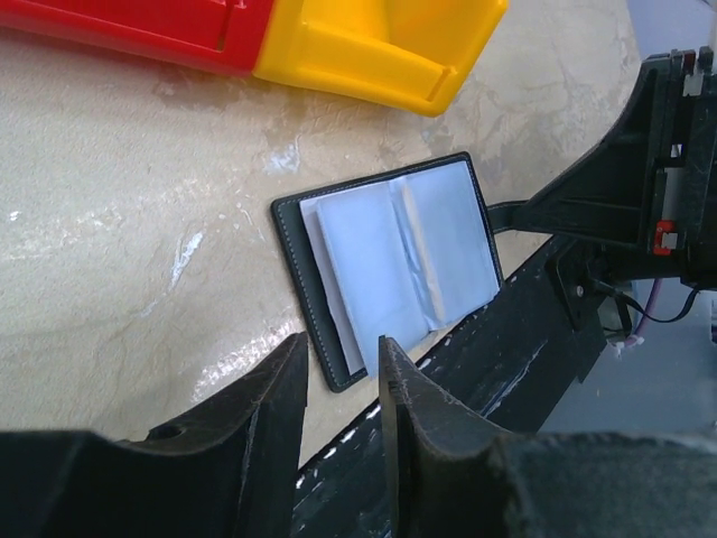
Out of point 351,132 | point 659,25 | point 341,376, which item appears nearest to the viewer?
point 341,376

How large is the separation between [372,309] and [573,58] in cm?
36.8

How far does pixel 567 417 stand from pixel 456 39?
11.85 inches

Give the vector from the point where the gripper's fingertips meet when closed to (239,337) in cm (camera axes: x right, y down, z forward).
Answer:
(-5.0, 0.6, 5.3)

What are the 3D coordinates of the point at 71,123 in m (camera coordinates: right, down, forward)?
(-0.113, -0.057, 0.166)

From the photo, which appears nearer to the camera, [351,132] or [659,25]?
[351,132]

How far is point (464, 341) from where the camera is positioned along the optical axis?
0.29 metres

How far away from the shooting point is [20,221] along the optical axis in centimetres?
15.4

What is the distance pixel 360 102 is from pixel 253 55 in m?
0.09

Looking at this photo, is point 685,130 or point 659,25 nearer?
point 685,130

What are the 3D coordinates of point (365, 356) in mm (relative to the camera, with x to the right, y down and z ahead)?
(0, 45, 232)

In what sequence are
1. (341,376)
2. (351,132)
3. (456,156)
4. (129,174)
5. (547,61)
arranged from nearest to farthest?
(129,174) < (341,376) < (351,132) < (456,156) < (547,61)

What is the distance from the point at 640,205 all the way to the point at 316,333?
0.635ft

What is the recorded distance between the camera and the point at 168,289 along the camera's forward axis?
0.601 ft

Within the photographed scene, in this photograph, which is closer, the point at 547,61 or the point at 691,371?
the point at 547,61

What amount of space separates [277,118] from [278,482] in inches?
6.99

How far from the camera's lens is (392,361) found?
0.11 metres

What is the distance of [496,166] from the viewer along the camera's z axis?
0.34 metres

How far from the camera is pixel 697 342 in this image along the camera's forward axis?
1.915ft

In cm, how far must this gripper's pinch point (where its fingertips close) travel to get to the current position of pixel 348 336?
8.2

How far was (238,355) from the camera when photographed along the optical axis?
20.0cm

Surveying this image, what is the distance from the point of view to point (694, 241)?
22.4 cm

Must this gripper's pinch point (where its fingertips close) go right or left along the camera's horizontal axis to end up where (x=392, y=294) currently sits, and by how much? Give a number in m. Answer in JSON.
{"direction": "right", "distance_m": 0.023}

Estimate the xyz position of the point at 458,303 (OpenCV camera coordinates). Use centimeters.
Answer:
(6.0, 2.0, 28.0)

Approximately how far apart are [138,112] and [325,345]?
135mm

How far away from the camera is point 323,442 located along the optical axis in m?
0.22

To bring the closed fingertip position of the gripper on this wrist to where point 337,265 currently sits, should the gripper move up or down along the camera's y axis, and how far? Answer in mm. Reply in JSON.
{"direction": "up", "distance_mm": 28}
